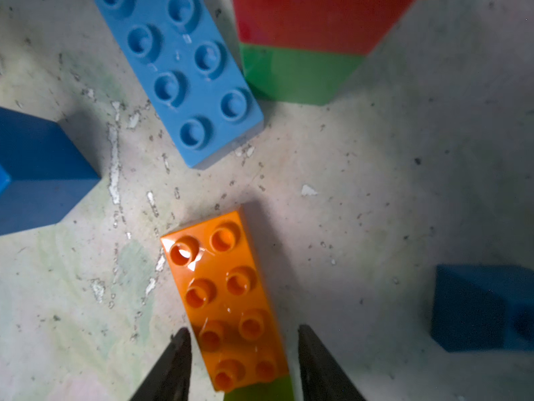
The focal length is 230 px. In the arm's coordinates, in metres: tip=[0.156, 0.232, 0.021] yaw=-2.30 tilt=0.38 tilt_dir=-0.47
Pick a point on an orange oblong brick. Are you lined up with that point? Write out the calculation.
Orange oblong brick: pixel (225, 298)
Spot straight below the gripper: (240, 336)
Gap right in the image ≈ -0.005 m
Gap up in the image ≈ 0.020 m
Image right, in the arm's axes = (cos(yaw), sin(yaw)) = (cos(-2.30), sin(-2.30)) = (-0.666, -0.746)
Image up, in the arm's axes = (-sin(yaw), cos(yaw)) = (0.746, -0.666)
Move = gap right · image right + gap up · image up = -0.005 · (-0.666, -0.746) + 0.020 · (0.746, -0.666) = (0.018, -0.010) m
Target = tip + move = (0.156, 0.232) + (0.018, -0.010) = (0.174, 0.222) m
Length of the move = √(0.018² + (-0.010)²) = 0.021 m
Lined up (within 0.02 m)? 0.021 ≥ 0.02, so no
